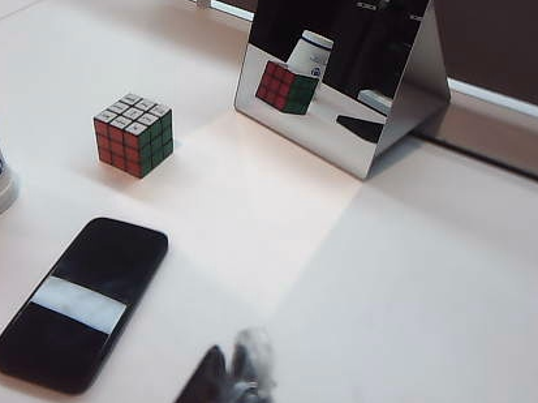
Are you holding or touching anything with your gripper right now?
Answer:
No, your gripper doesn't appear to be holding or touching anything.
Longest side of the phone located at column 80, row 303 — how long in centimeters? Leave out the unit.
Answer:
15.7
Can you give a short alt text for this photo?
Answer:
Puzzle cube, phone and mirror on a white table
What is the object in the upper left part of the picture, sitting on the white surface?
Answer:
It is a Rubik's cube with red, green and white sides showing.
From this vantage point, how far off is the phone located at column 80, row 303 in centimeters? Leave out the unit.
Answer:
48.6
